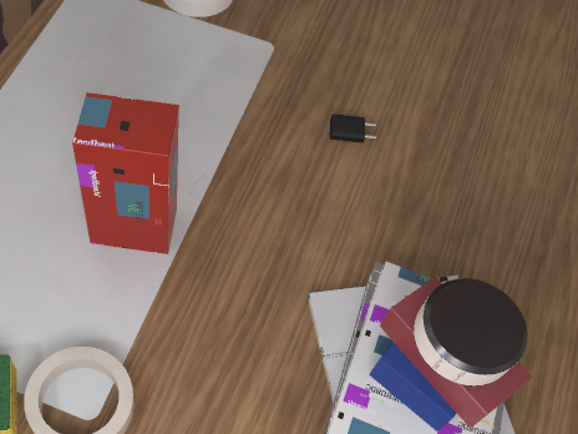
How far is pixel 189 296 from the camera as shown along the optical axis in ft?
2.540

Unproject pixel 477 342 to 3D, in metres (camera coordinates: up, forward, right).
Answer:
(-0.100, 0.605, 0.150)

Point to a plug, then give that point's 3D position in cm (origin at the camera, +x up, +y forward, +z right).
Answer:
(349,129), at (10.5, 90.7, 7.2)

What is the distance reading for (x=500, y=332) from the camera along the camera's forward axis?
0.613 m

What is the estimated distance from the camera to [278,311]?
2.560ft

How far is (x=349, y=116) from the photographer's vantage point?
3.012ft

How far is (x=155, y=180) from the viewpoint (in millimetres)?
679

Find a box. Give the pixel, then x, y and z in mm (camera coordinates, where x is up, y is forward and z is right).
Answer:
[128, 171], at (42, 670, -147)

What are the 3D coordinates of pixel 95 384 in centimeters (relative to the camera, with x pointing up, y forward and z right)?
(-16.6, 70.7, -19.1)

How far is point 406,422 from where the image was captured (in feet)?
2.241

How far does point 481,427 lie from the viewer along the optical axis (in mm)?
692

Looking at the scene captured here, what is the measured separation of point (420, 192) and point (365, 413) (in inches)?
12.02

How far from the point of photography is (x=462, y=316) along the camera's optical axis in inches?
24.25

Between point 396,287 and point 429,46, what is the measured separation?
405mm
